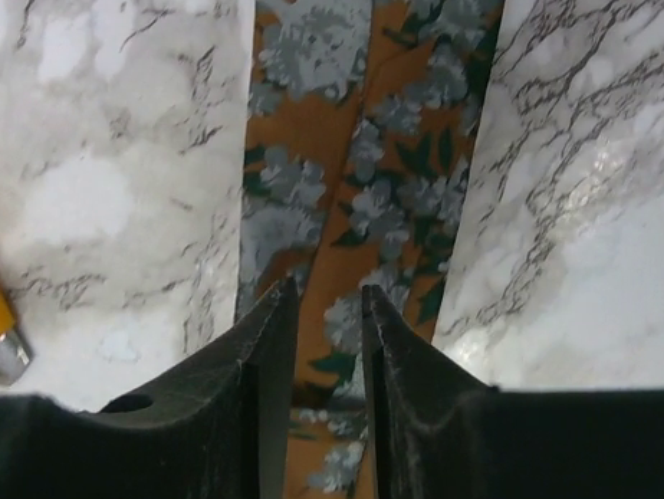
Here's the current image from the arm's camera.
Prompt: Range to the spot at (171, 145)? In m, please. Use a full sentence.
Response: The spot at (171, 145) is at a depth of 0.19 meters.

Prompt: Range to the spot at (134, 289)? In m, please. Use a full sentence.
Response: The spot at (134, 289) is at a depth of 0.20 meters.

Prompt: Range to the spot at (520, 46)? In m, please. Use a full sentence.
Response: The spot at (520, 46) is at a depth of 0.16 meters.

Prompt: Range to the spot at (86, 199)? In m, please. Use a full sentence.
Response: The spot at (86, 199) is at a depth of 0.20 meters.

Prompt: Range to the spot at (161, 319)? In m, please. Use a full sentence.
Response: The spot at (161, 319) is at a depth of 0.21 meters.

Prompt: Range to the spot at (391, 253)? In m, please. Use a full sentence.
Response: The spot at (391, 253) is at a depth of 0.18 meters.

